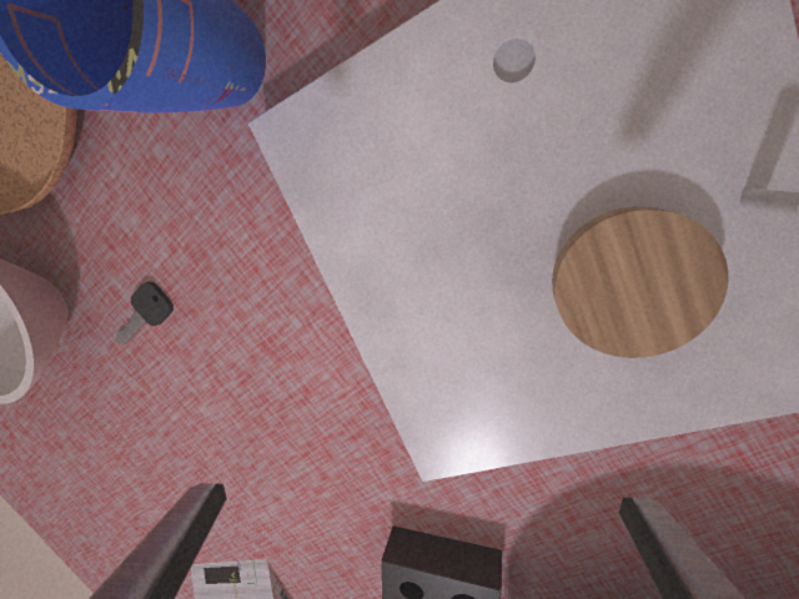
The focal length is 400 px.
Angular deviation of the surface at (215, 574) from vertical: 67 deg
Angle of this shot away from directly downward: 23 deg
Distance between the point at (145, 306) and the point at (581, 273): 0.217 meters
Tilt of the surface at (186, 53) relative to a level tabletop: 85 deg
